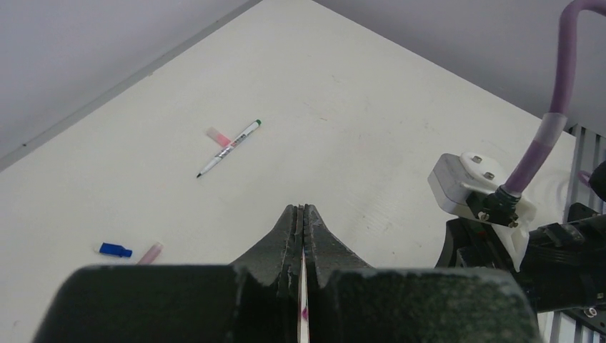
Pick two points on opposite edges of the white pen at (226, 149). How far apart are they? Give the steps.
Physical span ≈ 13.2 cm
Edges: (197, 176), (260, 120)
Span in pixels = √((260 − 197)² + (176 − 120)²) = 84 px
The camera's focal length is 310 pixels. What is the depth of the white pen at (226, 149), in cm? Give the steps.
Depth = focal length × physical span / span in pixels = 310 × 13.2 / 84 = 48.7 cm
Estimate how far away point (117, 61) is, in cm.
48.1
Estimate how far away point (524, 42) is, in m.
0.582
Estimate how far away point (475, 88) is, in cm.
62.9
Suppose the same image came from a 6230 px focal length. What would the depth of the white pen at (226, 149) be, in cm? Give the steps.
Depth = focal length × physical span / span in pixels = 6230 × 13.2 / 84 = 979.0 cm
